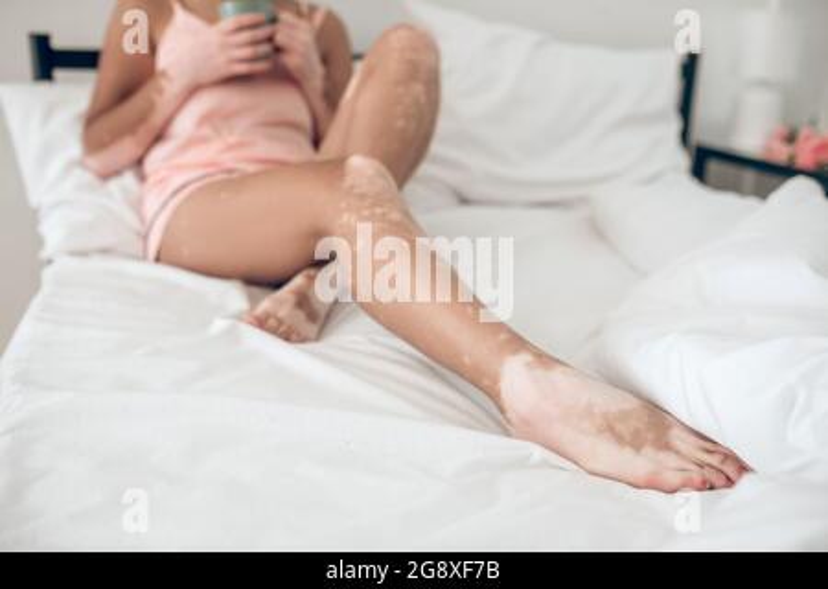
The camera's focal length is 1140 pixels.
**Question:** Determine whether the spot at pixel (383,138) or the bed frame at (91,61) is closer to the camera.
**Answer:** The spot at pixel (383,138).

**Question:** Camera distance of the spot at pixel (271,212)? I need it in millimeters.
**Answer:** 1893 mm.

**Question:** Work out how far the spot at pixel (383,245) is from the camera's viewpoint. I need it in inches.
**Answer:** 66.8 in.

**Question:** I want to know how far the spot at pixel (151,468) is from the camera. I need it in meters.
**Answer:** 1.451 m.

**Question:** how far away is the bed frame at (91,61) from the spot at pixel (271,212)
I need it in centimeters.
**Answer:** 102.7 cm.

